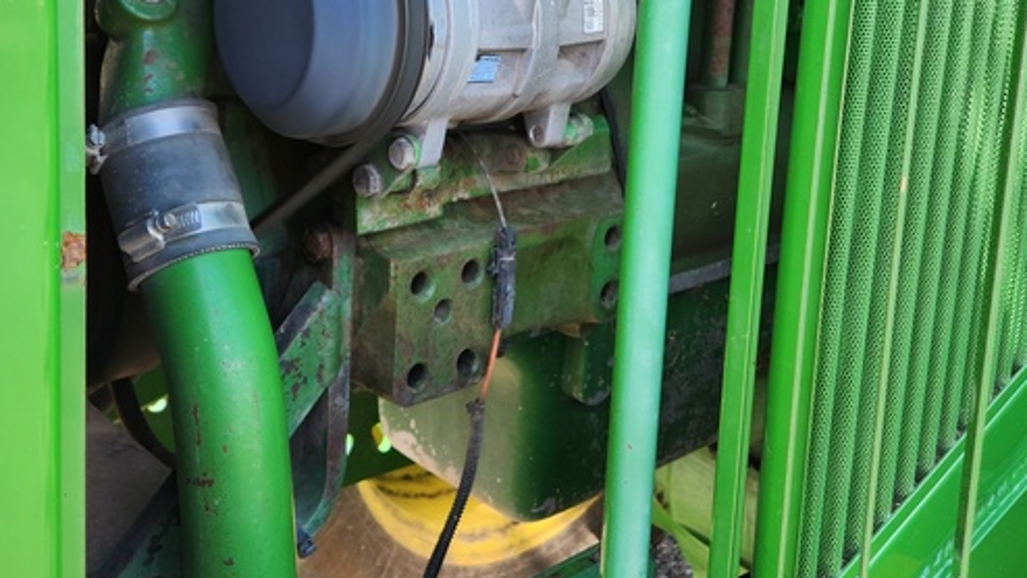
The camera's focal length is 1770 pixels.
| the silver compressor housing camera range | 93.1 cm. |
